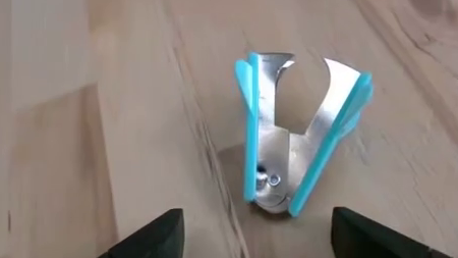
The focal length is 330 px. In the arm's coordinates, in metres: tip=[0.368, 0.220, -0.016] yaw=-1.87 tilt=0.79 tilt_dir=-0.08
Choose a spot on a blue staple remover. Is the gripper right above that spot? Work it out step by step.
Blue staple remover: pixel (288, 157)
Spot straight below the gripper: (263, 220)
Gap right in the picture ≈ 0.010 m
Gap up in the picture ≈ 0.016 m
Picture right, in the arm's axes = (cos(yaw), sin(yaw)) = (cos(-1.87), sin(-1.87)) = (-0.295, -0.956)
Picture up, in the arm's axes = (-sin(yaw), cos(yaw)) = (0.956, -0.295)
Move = gap right × picture right + gap up × picture up = 0.010 × (-0.295, -0.956) + 0.016 × (0.956, -0.295) = (0.012, -0.014) m
Goal = tip + move = (0.368, 0.220) + (0.012, -0.014) = (0.380, 0.206) m
Length of the move = √(0.012² + (-0.014)²) = 0.018 m
Lined up (within 0.02 m)? 0.018 < 0.02, so yes
